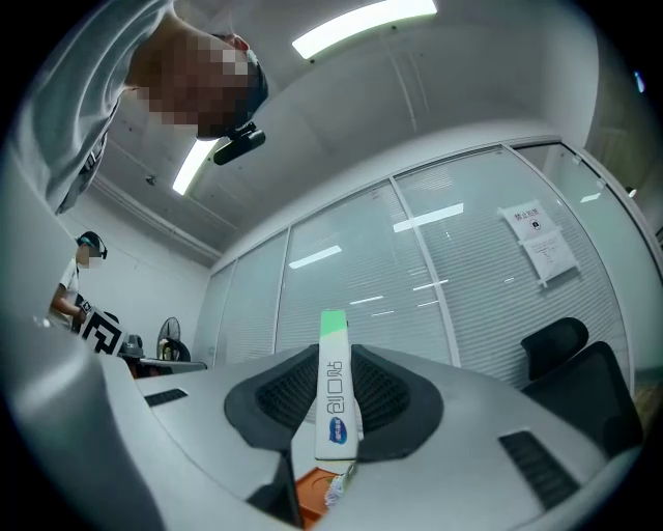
What's the distance from my viewpoint to pixel (235, 242)? Report lengths in metres. Just the number.
2.69
I'd like the distance from the camera to pixel (359, 214). Report lengths in metres. Just the number.
1.27
What distance is pixel (285, 305) from the camera at? Report lengths in metres. Just the number.
1.25
Tell me if pixel (374, 174) is beyond 0.61m from the camera. (yes/no)
Yes.
Looking at this photo, what's the depth of pixel (418, 295)? Report lengths in metres. Just the number.
0.77
Quick one: depth of pixel (433, 150)? Report lengths in metres. Just the number.
1.16
At what distance from the camera does pixel (315, 264) appear? Report lengths in metres. Just the number.
1.27
If you measured straight from pixel (315, 264) to pixel (418, 295) with a ruler, what would you get? Report lengths in metres. Just the number.
0.80
